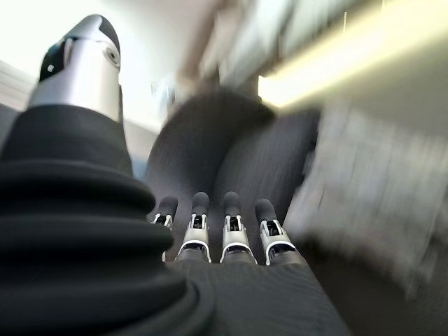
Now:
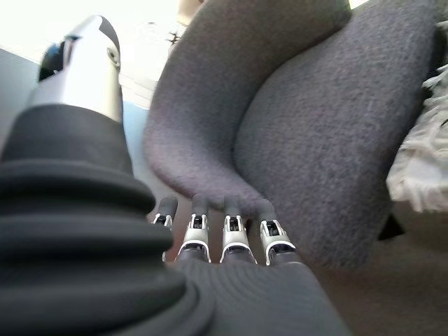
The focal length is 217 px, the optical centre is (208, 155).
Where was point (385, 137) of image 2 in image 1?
[291, 173]
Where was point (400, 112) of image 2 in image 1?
[299, 157]
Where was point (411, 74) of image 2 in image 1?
[303, 134]
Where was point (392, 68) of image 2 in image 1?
[293, 131]
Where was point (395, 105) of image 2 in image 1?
[296, 153]
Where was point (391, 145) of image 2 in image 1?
[295, 178]
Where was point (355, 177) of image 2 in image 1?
[277, 198]
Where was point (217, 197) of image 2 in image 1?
hidden
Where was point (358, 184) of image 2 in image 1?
[279, 203]
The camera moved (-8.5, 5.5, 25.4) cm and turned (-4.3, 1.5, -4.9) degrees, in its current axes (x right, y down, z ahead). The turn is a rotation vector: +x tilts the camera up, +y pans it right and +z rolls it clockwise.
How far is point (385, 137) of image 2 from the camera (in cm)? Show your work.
Match in image 1: (291, 173)
Lens distortion: too large to triangulate
Estimated depth ≈ 38.4 cm
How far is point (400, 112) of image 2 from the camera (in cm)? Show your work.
Match in image 1: (299, 157)
Lens distortion: too large to triangulate
Estimated depth ≈ 38.3 cm
